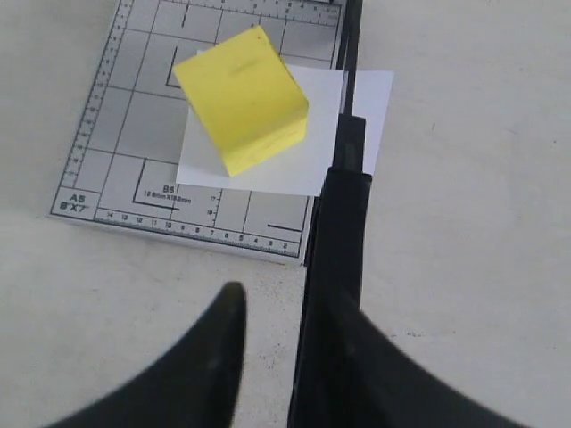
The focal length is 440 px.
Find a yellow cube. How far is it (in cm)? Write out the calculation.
Position in the image: (243, 93)
Edge pixels: (217, 44), (277, 153)
Apparent size = √((277 - 217)² + (153 - 44)²) = 124 px
Real size ≈ 7.9 cm
Distance = focal length · real size / apparent size = 440 · 7.9 / 124 = 28.0 cm
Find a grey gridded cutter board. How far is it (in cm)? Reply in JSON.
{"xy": [118, 186], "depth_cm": 30.3}
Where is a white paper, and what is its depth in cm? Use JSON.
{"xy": [296, 171], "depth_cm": 30.5}
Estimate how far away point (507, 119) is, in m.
0.35
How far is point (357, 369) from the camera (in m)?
0.08
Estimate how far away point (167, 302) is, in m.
0.32
